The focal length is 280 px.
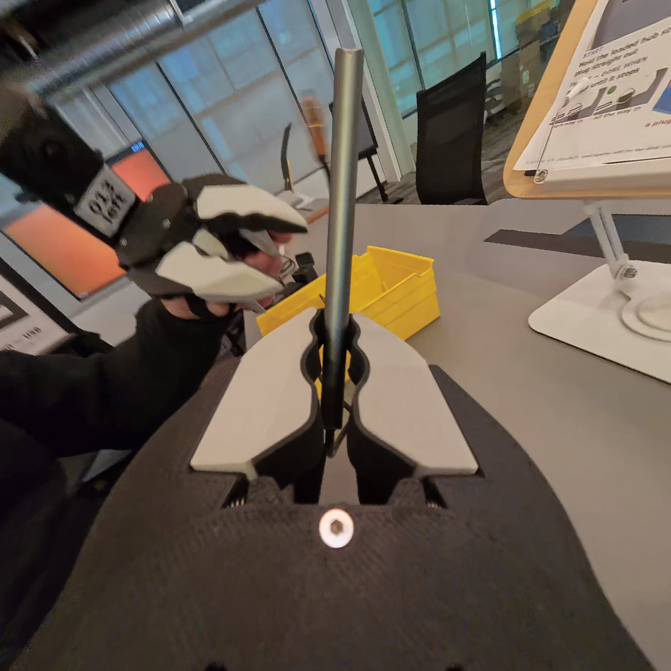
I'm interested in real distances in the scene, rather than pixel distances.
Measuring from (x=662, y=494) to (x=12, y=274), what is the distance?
1.013 meters

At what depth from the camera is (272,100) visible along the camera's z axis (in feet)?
13.869

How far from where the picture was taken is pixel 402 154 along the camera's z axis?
4803 mm

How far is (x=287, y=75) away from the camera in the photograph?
4.159 m

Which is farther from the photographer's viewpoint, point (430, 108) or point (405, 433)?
point (430, 108)

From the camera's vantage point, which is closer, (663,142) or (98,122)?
(663,142)

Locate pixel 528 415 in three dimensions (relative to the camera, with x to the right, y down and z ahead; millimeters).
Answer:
(196, 82, 287)

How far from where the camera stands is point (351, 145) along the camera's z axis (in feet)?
0.319

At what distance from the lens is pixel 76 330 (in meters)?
0.670

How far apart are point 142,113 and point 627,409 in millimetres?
5536

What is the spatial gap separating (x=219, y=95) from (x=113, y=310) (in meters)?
3.452

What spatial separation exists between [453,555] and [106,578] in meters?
0.057

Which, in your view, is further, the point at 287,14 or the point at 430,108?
the point at 287,14

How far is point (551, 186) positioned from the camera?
276 millimetres

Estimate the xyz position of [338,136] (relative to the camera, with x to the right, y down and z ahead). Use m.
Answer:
(0.001, -0.068, 0.097)

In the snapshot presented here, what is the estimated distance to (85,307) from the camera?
3903mm

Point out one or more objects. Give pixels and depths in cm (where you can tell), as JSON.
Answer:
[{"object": "hub", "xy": [343, 181], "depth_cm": 10.0}, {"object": "yellow bin", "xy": [395, 287]}]

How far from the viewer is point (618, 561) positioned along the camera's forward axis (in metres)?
0.188
